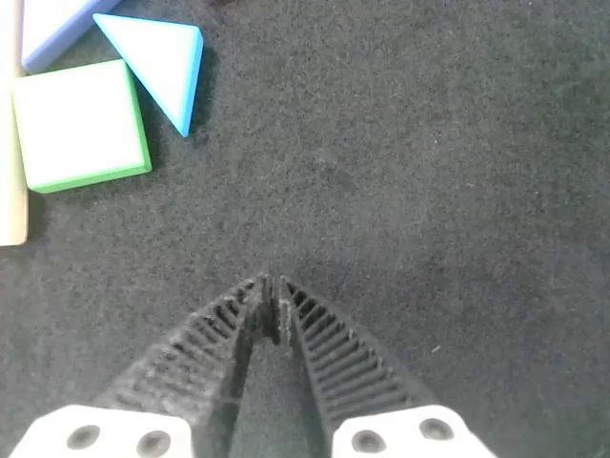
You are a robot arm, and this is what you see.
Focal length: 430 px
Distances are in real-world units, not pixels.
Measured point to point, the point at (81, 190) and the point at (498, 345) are 14.5 cm apart.
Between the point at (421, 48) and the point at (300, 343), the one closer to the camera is the point at (300, 343).
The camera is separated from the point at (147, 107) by 14.3 cm.
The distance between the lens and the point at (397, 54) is 14.8 cm.
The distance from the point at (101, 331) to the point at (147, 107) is 7.4 cm.
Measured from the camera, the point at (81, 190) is 14.1 cm away.
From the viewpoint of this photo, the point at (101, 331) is 13.8 cm away.
